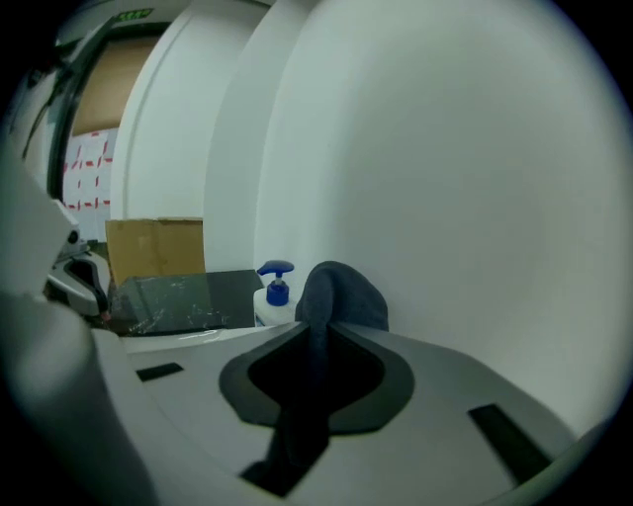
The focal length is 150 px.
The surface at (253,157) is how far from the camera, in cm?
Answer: 48.3 cm
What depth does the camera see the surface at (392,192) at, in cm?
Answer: 12.6 cm
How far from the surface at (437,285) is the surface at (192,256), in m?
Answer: 1.034 m
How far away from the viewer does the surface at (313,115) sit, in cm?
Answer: 23.3 cm
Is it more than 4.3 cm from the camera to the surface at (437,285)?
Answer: yes
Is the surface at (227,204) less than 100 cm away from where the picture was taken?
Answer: yes
